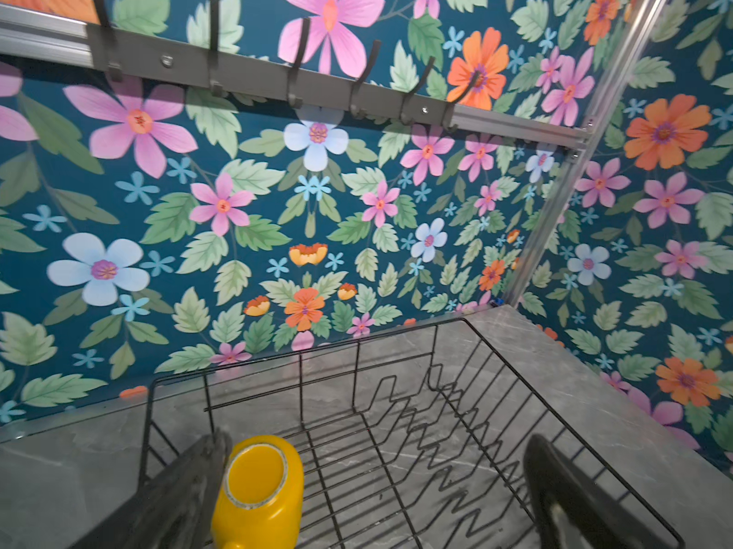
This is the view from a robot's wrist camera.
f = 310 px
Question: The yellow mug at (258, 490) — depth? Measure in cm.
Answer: Its depth is about 25.6 cm.

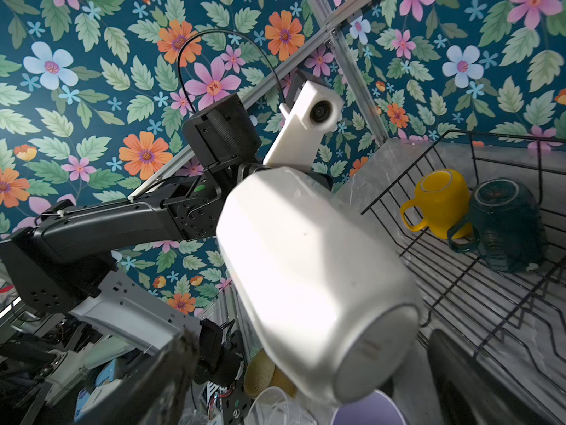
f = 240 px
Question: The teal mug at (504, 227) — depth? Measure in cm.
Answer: Its depth is about 27.0 cm.

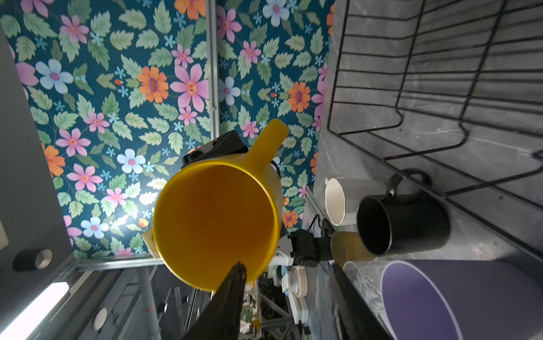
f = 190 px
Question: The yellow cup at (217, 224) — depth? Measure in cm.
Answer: Its depth is about 17.3 cm.

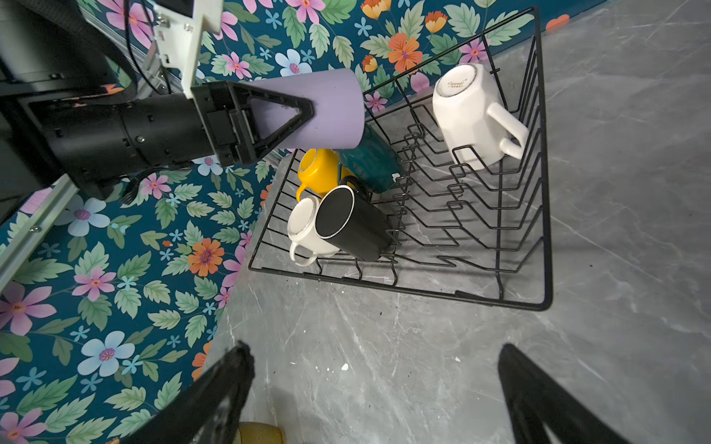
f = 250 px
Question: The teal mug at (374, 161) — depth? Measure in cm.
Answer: Its depth is about 40.7 cm.

